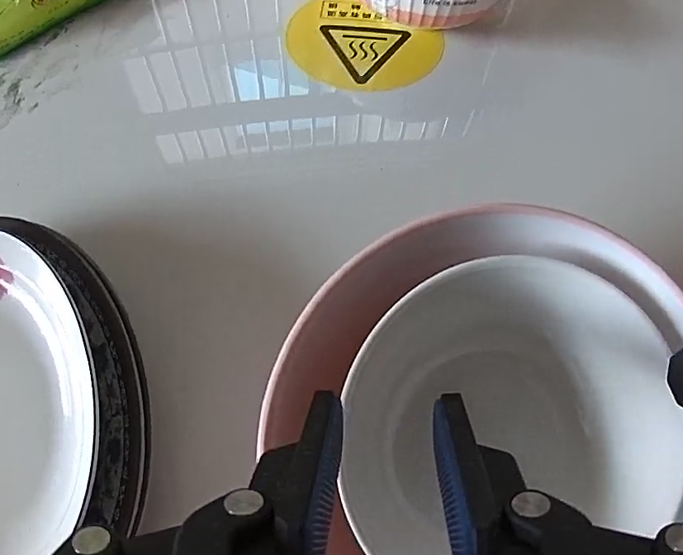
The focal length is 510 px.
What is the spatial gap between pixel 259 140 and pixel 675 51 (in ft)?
1.066

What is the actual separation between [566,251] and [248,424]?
0.144m

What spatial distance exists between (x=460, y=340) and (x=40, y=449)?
0.595 feet

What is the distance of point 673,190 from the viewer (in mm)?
255

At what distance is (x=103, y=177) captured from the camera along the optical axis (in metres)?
0.251

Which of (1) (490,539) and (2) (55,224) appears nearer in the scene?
(1) (490,539)

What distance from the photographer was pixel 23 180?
25.1cm

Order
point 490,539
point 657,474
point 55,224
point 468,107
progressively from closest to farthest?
1. point 490,539
2. point 657,474
3. point 55,224
4. point 468,107

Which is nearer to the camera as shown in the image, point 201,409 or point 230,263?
point 201,409

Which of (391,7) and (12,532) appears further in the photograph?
(391,7)

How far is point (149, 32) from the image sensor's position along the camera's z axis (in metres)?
0.293

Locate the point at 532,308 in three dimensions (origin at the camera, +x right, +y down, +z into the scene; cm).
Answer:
(5.9, 1.0, 14.9)

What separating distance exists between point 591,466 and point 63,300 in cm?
20.6

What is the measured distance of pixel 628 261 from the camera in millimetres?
139

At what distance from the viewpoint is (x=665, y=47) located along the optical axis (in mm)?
305

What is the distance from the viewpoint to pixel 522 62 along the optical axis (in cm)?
28.7

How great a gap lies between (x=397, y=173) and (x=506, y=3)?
0.177m

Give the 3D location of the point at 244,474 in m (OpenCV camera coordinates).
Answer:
(-0.042, 0.083, 0.200)

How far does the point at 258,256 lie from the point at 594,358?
15.3cm

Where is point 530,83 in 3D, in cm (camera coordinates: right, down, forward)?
(11.5, -12.1, 28.0)

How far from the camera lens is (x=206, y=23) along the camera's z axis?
295 millimetres

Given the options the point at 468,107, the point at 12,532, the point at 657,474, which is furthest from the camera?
the point at 468,107

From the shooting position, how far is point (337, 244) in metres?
0.238
